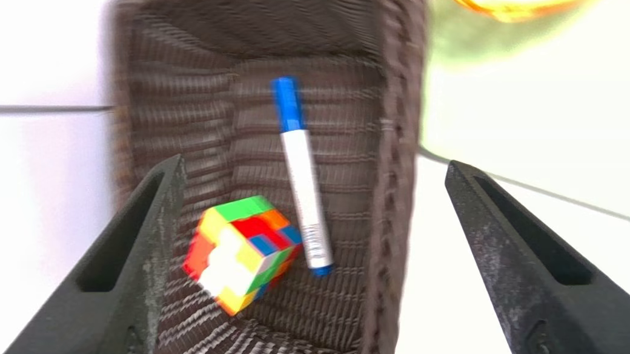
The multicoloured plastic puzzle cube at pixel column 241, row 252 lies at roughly 10.3 inches from the camera.
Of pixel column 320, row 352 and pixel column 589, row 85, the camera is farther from pixel column 320, row 352.
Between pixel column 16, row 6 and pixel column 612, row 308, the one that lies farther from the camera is pixel column 16, row 6.
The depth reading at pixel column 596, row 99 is 8.7 inches.
